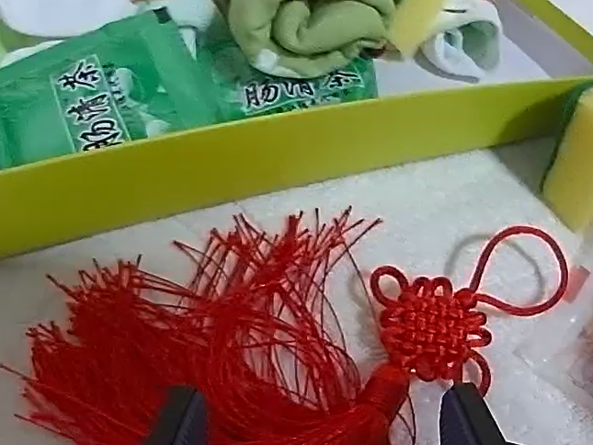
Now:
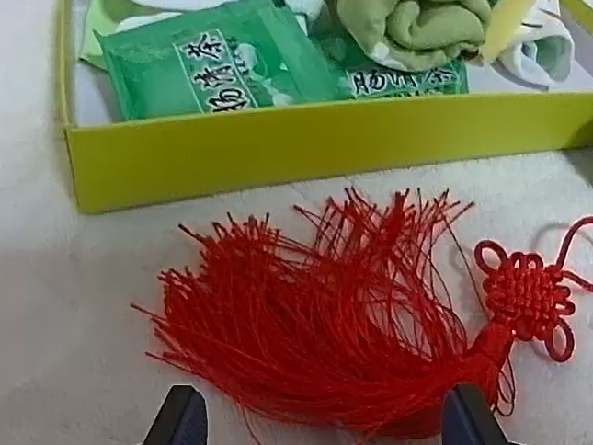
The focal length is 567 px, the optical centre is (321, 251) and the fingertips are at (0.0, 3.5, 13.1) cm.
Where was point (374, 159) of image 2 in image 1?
[267, 180]
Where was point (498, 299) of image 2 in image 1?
[395, 335]
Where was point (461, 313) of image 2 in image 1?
[355, 352]
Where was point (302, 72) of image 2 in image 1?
[182, 93]
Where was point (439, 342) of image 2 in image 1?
[329, 387]
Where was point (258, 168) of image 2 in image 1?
[136, 204]
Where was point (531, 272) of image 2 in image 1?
[437, 300]
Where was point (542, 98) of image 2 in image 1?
[462, 93]
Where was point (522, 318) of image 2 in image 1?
[424, 356]
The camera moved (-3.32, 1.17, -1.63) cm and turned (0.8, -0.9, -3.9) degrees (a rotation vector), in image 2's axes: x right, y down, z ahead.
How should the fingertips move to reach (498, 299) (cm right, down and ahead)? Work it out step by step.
Same point in image 1: (395, 335)
Lens distortion: small
Without the rotation = (395, 335) rotated by (-0.8, 0.9, 3.9) degrees = (398, 348)
Parallax in x = 398 - 498 = -100 px
Pixels from centre = 398 - 321 = 77 px
Depth = (focal length * move right - pixels from centre * move ahead) / parallax = (567 * (-3.32) - 77 * (-1.63)) / (-100) = (-1882.44 - (-125.51)) / (-100) = -1756.93 / (-100) = 17.6 cm
Right of the camera ~ 5.7 cm
Down from the camera ~ 1.5 cm
From the fingertips = (right, down, depth) - fingertips = (5.7, 1.5, 17.6) - (0.0, 3.5, 13.1) = (5.7, -2.0, 4.5) cm
Would closing now pinch that exact spot? no
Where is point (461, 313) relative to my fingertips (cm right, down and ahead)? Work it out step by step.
Same point in image 1: (355, 352)
Lens distortion: small
Without the rotation = (355, 352) rotated by (-0.8, 0.9, 3.9) degrees = (357, 363)
Parallax in x = 357 - 461 = -104 px
Pixels from centre = 357 - 321 = 36 px
Depth = (focal length * move right - pixels from centre * move ahead) / parallax = (567 * (-3.32) - 36 * (-1.63)) / (-104) = (-1882.44 - (-58.68)) / (-104) = -1823.76 / (-104) = 17.5 cm
Right of the camera = (x - centre x) * depth / focal length = (461 - 321) * 17.5 / 567 = 4.3 cm
Down from the camera = (y - centre y) * depth / focal length = (313 - 251) * 17.5 / 567 = 1.9 cm
From the fingertips = (right, down, depth) - fingertips = (4.3, 1.9, 17.5) - (0.0, 3.5, 13.1) = (4.3, -1.6, 4.4) cm
Would closing now pinch that exact spot? no
